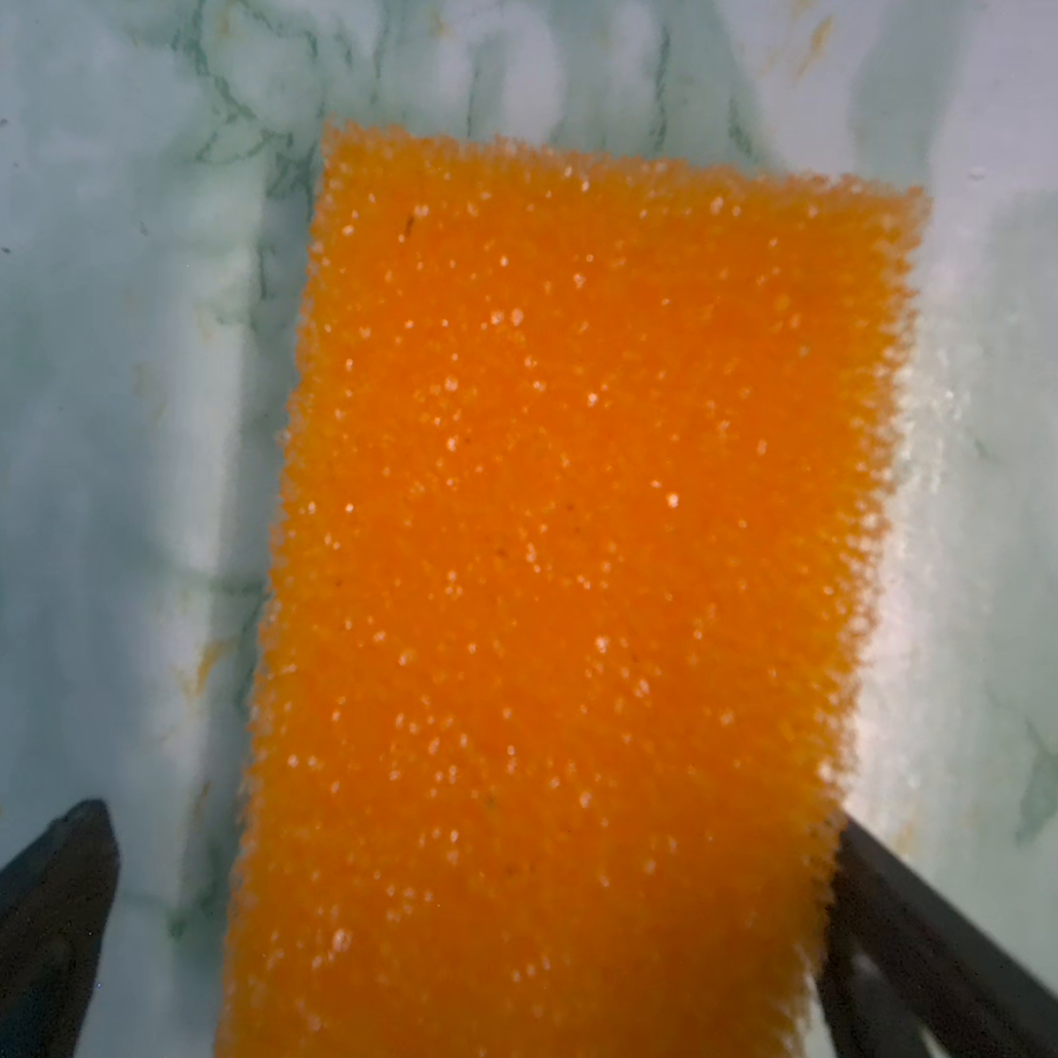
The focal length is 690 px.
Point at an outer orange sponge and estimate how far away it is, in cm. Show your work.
Location: (605, 345)
Edges: (272, 606), (853, 679)
Size in pixels = sqrt((853 - 272)**2 + (679 - 606)**2) = 586 px
Actual size ~ 6.8 cm
Distance from the camera = focal length * actual size / size in pixels = 690 * 6.8 / 586 = 8.0 cm
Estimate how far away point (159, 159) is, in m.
0.102
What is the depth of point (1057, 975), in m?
0.095
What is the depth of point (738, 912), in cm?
7.9
